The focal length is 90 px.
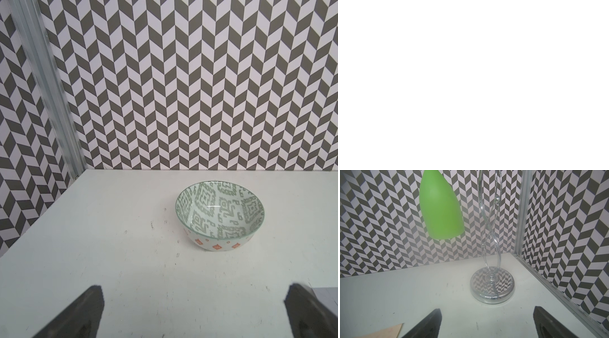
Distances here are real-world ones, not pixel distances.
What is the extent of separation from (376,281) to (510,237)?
623mm

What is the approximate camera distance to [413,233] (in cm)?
43.4

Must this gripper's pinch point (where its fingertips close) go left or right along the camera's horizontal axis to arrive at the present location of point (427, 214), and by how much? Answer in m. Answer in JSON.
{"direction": "left", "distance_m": 0.100}

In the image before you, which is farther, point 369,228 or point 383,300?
point 369,228

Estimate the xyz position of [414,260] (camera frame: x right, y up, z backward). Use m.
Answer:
(-0.312, -0.025, -0.472)

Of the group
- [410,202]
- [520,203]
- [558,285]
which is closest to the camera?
[558,285]

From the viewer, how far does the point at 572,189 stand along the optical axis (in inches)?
10.40

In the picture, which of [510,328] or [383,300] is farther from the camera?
[383,300]

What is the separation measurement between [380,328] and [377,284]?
20.5 cm

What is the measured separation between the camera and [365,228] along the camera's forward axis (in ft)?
1.290

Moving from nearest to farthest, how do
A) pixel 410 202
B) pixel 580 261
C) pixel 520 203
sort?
1. pixel 580 261
2. pixel 410 202
3. pixel 520 203

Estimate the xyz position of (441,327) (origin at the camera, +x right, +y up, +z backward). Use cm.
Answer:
(-7.7, -15.2, -21.2)

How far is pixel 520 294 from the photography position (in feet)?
0.938

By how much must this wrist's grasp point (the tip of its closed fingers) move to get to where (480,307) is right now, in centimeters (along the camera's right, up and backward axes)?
(0.8, -7.8, -15.9)

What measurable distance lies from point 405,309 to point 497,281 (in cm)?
27.3

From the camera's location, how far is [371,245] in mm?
421

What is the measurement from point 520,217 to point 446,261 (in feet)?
1.380

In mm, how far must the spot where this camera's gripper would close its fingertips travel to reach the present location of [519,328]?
177

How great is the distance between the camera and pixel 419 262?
0.480m

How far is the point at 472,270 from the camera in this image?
1.284 feet

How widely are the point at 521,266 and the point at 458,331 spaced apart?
1.109ft

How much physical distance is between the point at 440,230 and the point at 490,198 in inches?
12.77

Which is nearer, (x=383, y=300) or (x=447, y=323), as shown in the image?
(x=447, y=323)

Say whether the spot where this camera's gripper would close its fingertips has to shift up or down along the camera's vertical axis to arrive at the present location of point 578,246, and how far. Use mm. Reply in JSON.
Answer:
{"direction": "up", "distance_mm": 76}

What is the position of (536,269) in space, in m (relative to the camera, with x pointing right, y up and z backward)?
(0.278, -0.063, -0.438)

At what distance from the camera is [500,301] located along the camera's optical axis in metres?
0.262

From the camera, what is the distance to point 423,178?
17.1 cm
